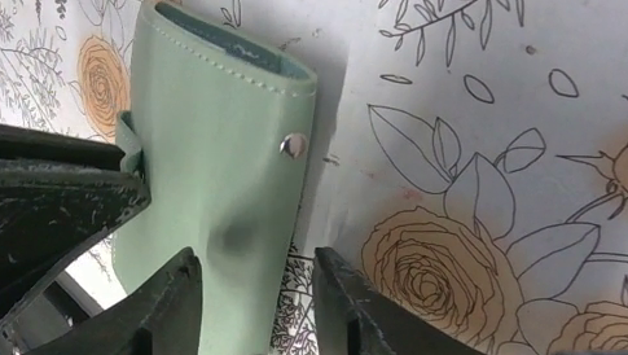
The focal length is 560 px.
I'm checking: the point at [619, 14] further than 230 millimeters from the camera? No
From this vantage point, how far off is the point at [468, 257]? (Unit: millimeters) Around 124 millimeters
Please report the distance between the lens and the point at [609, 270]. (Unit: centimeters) Around 10.5 centimeters
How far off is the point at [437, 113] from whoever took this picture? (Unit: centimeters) Around 12.0 centimeters
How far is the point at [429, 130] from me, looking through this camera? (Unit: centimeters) Around 12.2 centimeters
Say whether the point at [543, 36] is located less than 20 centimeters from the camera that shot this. Yes
